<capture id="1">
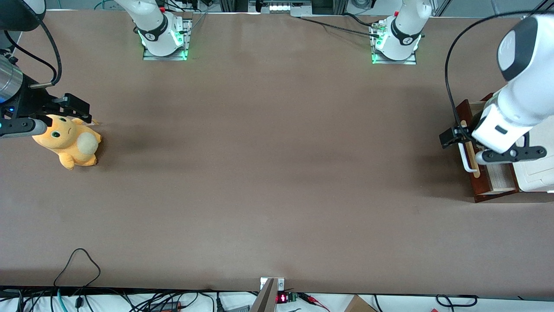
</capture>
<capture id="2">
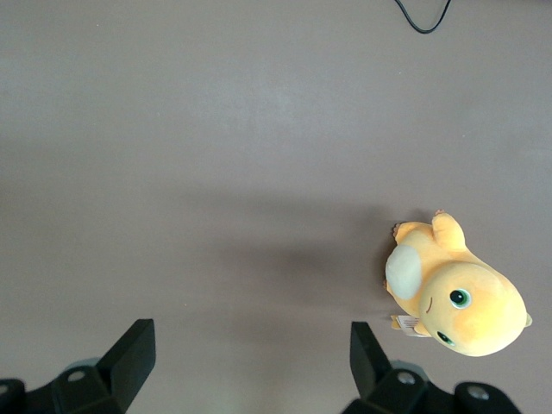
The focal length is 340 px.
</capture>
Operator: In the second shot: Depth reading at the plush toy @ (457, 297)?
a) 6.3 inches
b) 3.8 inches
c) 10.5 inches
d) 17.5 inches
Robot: d) 17.5 inches
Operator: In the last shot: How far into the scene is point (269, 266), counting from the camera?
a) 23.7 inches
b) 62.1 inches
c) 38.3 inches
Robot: a) 23.7 inches
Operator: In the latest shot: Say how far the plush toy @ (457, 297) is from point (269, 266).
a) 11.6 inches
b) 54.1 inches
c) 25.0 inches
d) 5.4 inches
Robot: a) 11.6 inches
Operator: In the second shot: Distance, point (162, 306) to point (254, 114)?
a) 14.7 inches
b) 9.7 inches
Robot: a) 14.7 inches
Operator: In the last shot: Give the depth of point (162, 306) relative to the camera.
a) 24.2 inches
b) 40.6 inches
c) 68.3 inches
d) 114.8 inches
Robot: a) 24.2 inches
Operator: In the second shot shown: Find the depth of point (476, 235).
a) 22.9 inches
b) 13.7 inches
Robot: a) 22.9 inches
